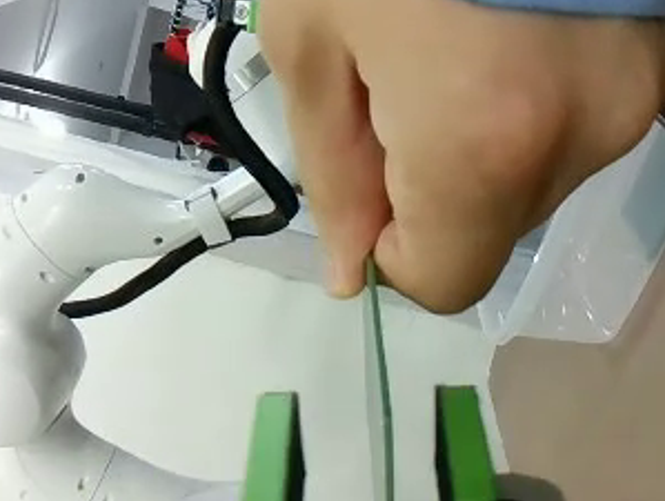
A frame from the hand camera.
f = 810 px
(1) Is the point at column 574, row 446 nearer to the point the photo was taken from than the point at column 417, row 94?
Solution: No.
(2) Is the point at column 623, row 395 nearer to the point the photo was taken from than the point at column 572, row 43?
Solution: No.
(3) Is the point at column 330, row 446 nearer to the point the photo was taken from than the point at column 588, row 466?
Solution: No.
